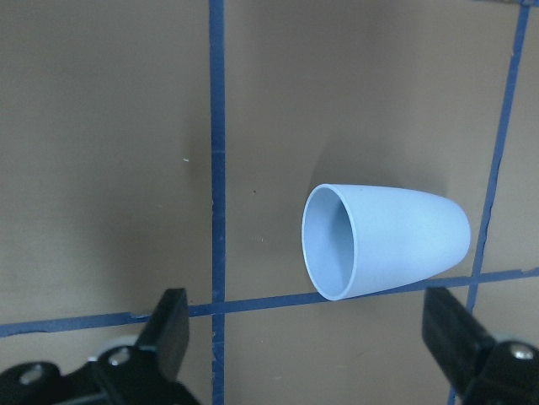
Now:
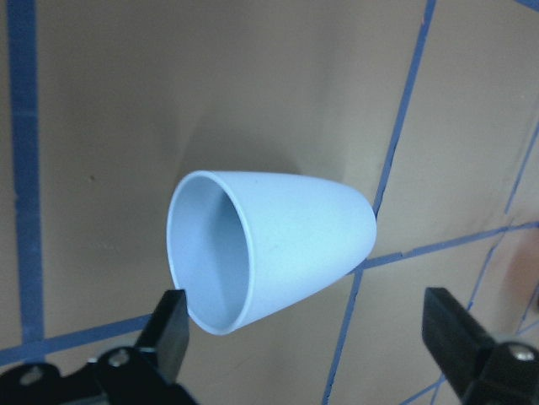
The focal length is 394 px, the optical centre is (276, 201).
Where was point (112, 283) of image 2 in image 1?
[266, 266]
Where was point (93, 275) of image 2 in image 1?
[254, 259]
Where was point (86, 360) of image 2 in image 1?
[248, 323]
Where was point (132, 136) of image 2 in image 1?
[279, 163]
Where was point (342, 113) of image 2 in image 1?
[440, 139]
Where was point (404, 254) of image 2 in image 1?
[525, 272]
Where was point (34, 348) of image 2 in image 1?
[218, 306]
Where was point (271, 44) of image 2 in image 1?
[374, 92]
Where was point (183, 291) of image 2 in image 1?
on the gripper
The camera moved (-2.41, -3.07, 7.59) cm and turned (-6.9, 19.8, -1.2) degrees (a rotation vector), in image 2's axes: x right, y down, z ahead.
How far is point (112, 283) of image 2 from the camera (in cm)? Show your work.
Same point in image 1: (266, 266)
Lens distortion: small
With the camera's turn undone = (266, 266) rotated by (6.9, -19.8, 1.2) degrees = (123, 219)
Parallax in y = 219 − 283 = -64 px
Pixels from centre = 219 − 201 = 18 px
Depth = (focal length × move down − pixels from centre × move ahead) ÷ parallax = (394 × (-3.07) − 18 × 7.59) ÷ (-64) = (-1209.58 − 136.62) ÷ (-64) = -1346.2 ÷ (-64) = 21.0 cm
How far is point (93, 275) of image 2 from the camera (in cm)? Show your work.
Same point in image 1: (254, 259)
Lens distortion: small
With the camera's turn undone = (254, 259) rotated by (6.9, -19.8, 1.2) degrees = (109, 211)
Parallax in y = 211 − 275 = -64 px
Pixels from centre = 211 − 201 = 10 px
Depth = (focal length × move down − pixels from centre × move ahead) ÷ parallax = (394 × (-3.07) − 10 × 7.59) ÷ (-64) = (-1209.58 − 75.9) ÷ (-64) = -1285.48 ÷ (-64) = 20.1 cm
